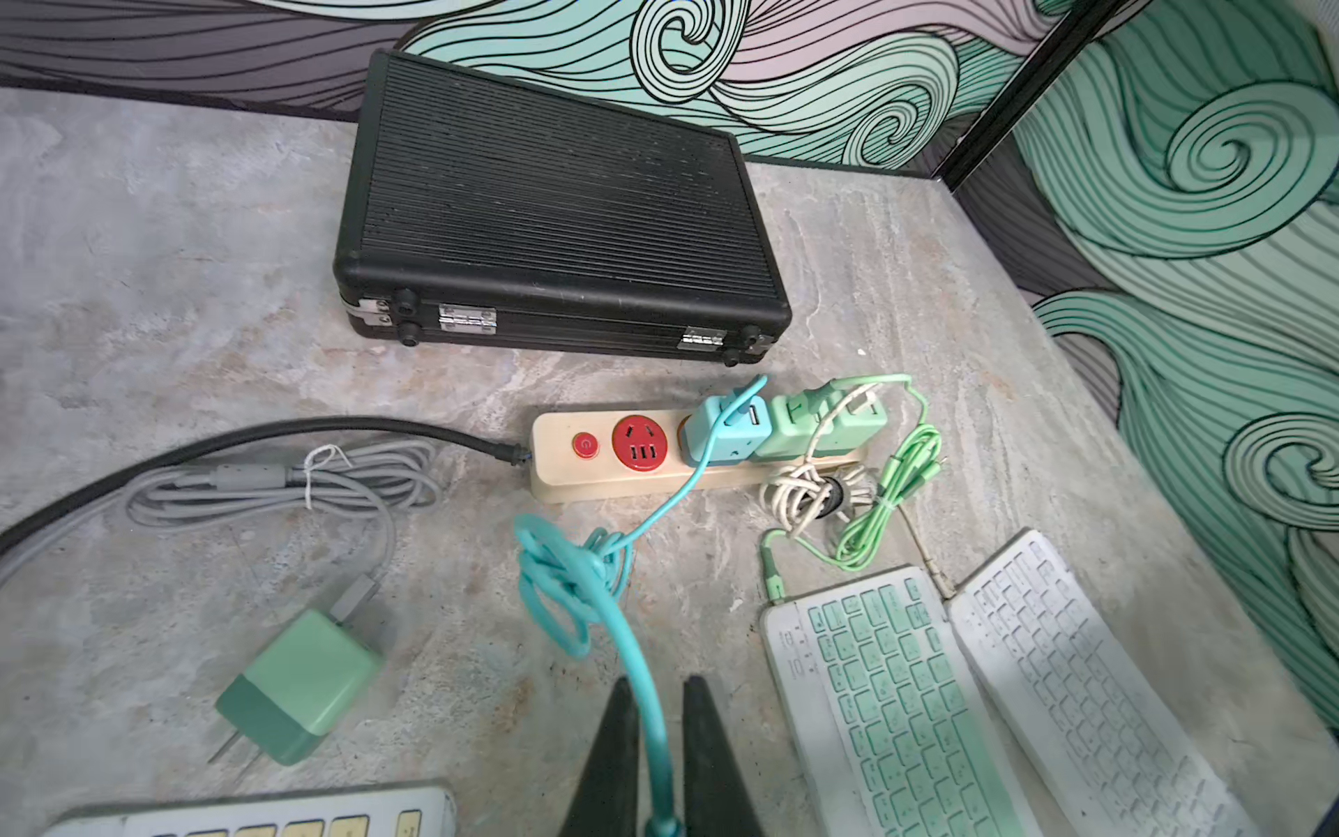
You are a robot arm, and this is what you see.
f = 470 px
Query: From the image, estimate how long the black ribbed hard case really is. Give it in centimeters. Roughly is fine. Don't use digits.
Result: Twenty-nine centimetres.
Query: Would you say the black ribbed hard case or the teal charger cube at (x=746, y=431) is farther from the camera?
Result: The black ribbed hard case.
